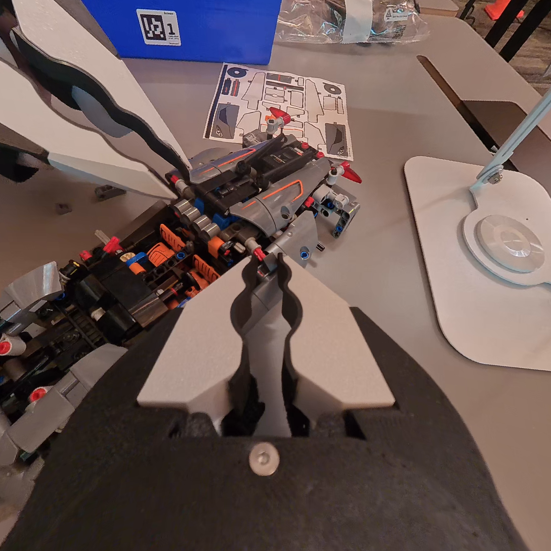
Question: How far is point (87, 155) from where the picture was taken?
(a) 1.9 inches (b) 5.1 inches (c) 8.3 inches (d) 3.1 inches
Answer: b

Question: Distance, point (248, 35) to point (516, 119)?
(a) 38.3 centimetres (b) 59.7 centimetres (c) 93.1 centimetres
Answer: a

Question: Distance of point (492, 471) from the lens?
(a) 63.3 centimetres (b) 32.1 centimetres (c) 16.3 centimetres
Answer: c

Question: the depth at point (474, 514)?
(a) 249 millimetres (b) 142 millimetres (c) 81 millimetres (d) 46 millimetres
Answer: d

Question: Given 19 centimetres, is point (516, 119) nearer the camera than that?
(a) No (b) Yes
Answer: a

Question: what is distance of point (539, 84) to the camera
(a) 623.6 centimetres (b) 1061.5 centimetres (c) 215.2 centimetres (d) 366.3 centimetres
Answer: c

